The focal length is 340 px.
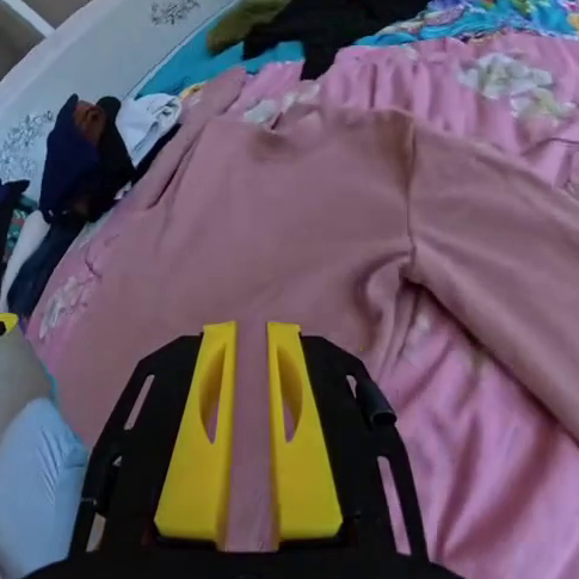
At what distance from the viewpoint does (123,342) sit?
48.4 centimetres

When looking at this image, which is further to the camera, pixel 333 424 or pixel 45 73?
pixel 45 73

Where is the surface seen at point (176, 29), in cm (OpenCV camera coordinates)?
(-49.7, -128.3, 131.4)

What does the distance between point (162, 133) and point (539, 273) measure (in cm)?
82.8

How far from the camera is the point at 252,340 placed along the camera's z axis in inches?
14.59

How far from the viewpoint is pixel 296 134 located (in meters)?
0.538

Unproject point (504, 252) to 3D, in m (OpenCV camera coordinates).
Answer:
(0.203, -0.038, 0.287)

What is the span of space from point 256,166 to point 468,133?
32.8 cm

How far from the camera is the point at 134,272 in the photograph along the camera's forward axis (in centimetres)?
55.5

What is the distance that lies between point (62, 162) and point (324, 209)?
0.643 meters

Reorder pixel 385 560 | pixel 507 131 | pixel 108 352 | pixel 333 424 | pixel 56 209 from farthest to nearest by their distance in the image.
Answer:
pixel 56 209 → pixel 108 352 → pixel 507 131 → pixel 333 424 → pixel 385 560

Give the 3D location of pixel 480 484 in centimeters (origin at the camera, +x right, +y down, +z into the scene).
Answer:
(15.0, 14.0, 20.7)

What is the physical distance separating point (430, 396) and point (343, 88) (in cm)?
51.6

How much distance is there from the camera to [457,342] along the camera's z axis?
0.269 meters

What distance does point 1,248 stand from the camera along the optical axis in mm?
713

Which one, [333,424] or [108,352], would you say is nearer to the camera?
[333,424]

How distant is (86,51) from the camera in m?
1.092

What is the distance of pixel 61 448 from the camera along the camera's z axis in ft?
1.681

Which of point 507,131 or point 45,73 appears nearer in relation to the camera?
point 507,131

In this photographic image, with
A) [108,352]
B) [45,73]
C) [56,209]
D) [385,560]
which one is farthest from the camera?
[45,73]

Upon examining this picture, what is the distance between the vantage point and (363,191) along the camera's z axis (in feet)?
1.354

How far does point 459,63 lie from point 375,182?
280mm

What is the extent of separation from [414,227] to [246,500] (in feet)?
1.062
